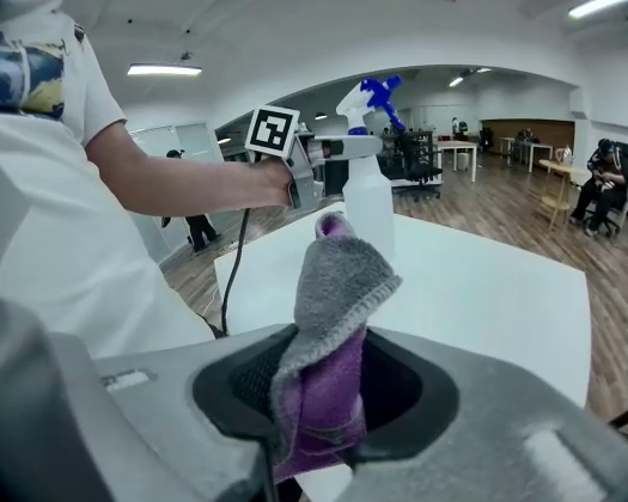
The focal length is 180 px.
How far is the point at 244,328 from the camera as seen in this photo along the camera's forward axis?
36.1 cm

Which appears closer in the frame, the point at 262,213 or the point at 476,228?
the point at 476,228

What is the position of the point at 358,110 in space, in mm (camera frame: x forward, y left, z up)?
(221, -64, 211)

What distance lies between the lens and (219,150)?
376.7 centimetres

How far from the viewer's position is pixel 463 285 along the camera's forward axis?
28.7 cm

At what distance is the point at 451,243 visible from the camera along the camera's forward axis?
1.288 ft

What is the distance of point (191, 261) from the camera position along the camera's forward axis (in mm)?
2542

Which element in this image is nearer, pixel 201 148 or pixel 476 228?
pixel 476 228

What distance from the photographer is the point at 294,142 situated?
213 millimetres

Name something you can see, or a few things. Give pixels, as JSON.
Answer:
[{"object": "cloth", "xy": [340, 286]}]

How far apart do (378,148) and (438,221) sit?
7.019 feet

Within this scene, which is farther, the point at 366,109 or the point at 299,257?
the point at 299,257

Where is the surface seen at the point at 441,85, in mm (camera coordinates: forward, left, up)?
(3266, -3666, 4818)

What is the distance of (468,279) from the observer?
293 mm

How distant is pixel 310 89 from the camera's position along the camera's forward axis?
250.2 cm

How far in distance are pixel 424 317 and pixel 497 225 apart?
2.216m

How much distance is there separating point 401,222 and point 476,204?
2.442 m

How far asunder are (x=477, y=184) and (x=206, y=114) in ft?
19.439
